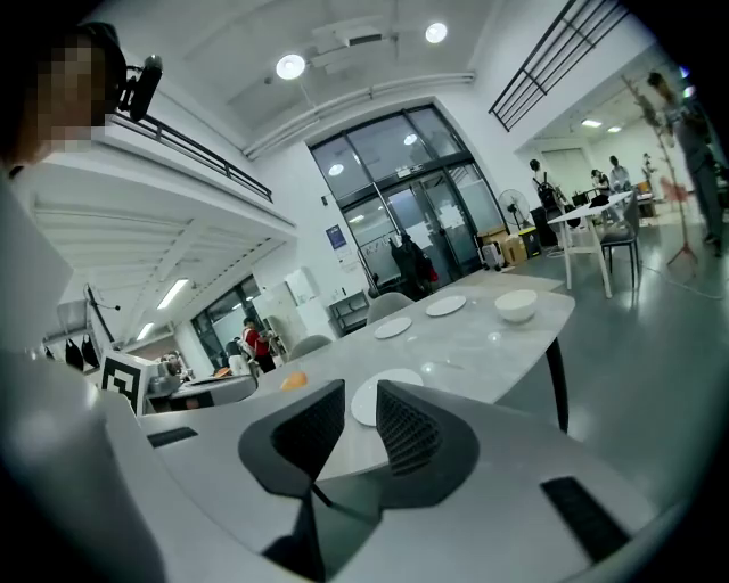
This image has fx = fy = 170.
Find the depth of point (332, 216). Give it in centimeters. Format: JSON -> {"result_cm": 330.8}
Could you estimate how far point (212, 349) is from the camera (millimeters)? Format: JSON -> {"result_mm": 4090}
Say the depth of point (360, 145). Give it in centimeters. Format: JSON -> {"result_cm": 335.6}
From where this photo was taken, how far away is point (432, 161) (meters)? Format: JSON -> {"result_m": 3.180}
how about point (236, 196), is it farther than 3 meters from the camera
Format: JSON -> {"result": false}
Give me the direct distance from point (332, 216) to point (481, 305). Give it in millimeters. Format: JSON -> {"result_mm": 3418}
